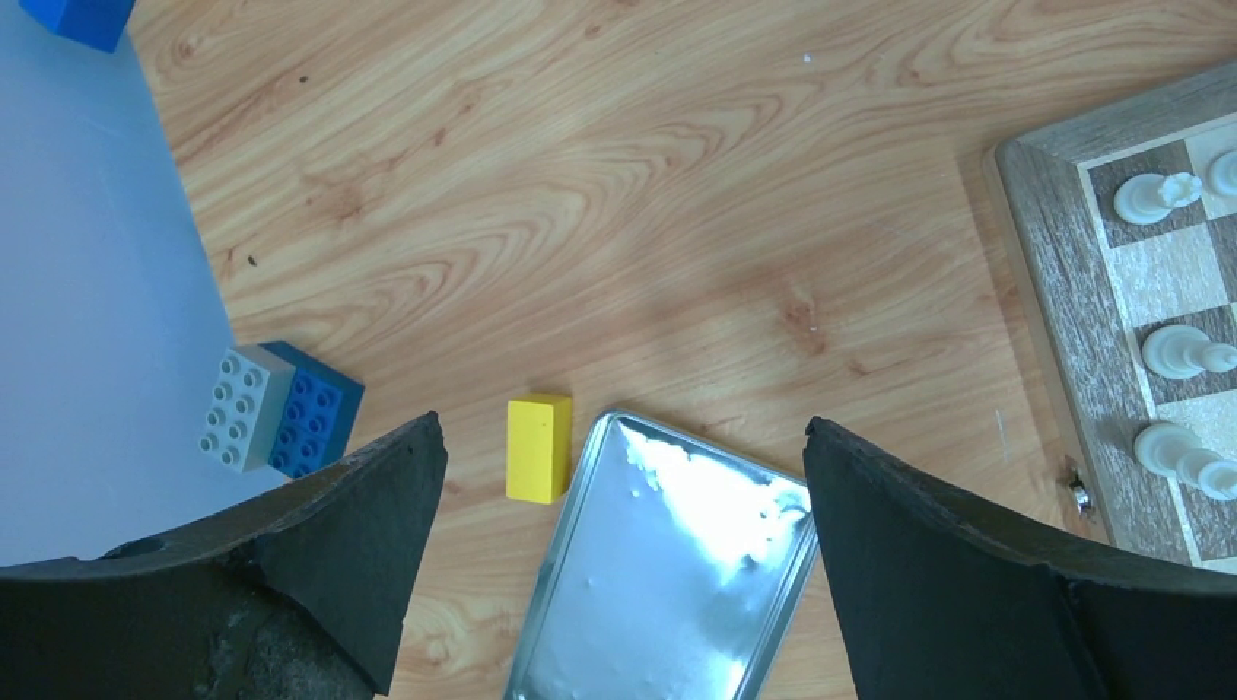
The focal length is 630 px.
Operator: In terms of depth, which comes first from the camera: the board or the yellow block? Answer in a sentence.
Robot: The nearer to the camera, of the board and the yellow block, is the board.
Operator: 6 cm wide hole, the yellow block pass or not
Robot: Yes
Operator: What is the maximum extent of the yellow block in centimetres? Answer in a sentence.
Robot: Measured end to end, the yellow block is approximately 5.4 cm.
